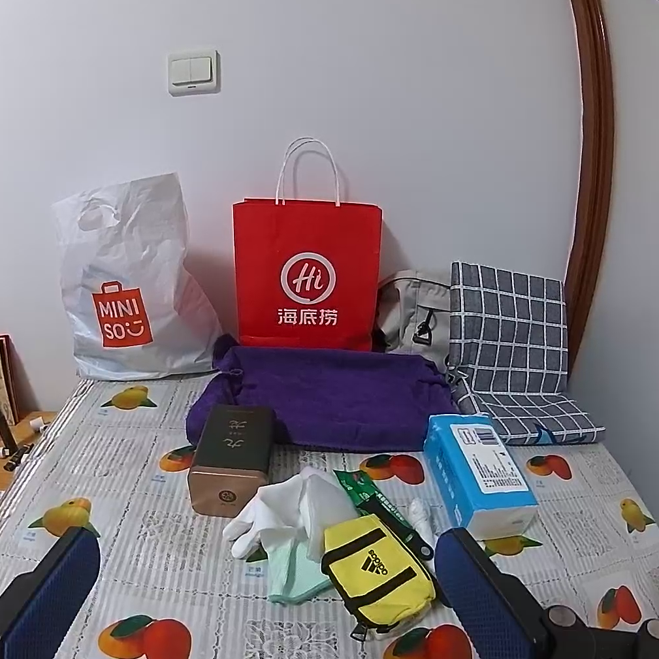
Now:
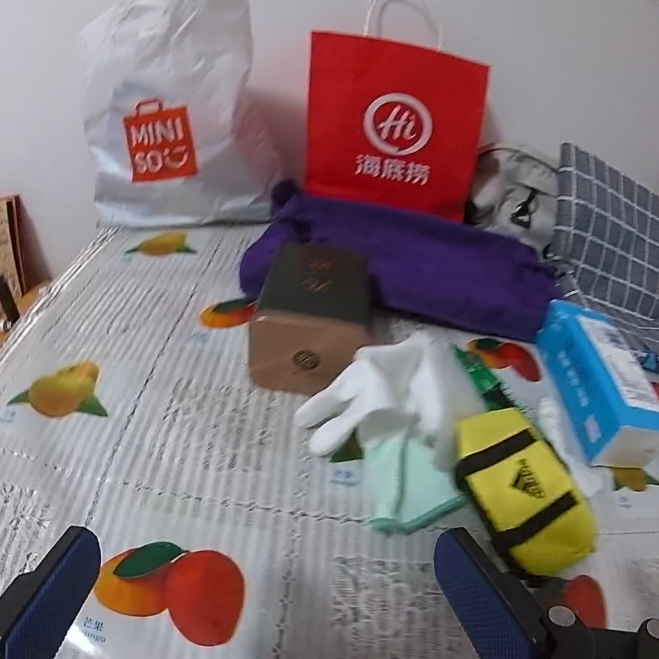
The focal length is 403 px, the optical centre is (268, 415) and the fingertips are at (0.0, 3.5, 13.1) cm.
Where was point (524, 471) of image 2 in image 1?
[372, 558]
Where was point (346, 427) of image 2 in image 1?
[250, 540]
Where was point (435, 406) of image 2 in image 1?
[309, 521]
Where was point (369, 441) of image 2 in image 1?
[268, 547]
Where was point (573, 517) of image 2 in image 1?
[411, 585]
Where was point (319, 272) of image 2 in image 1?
[236, 431]
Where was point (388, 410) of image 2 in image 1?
[272, 529]
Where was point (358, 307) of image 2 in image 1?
[262, 456]
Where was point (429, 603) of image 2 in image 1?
[312, 647]
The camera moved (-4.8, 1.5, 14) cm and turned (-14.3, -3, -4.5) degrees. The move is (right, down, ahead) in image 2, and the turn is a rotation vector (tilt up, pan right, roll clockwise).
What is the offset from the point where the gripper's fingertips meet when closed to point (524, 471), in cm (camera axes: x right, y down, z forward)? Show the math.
Same point in image 1: (372, 558)
Lens distortion: too large to triangulate
Depth ≈ 19.6 cm
Right of the camera ≈ 14.8 cm
Down from the camera ≈ 3.2 cm
From the fingertips = (right, down, depth) − fingertips = (14.8, 3.2, 19.6) − (0.0, 3.5, 13.1) = (14.8, -0.3, 6.5) cm
Between the fingers? no
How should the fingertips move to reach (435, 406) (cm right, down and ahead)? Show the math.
Same point in image 1: (309, 521)
Lens distortion: too large to triangulate
Depth ≈ 22.3 cm
Right of the camera ≈ 9.9 cm
Down from the camera ≈ -0.6 cm
From the fingertips = (right, down, depth) − fingertips = (9.9, -0.6, 22.3) − (0.0, 3.5, 13.1) = (9.9, -4.1, 9.2) cm
Between the fingers? no
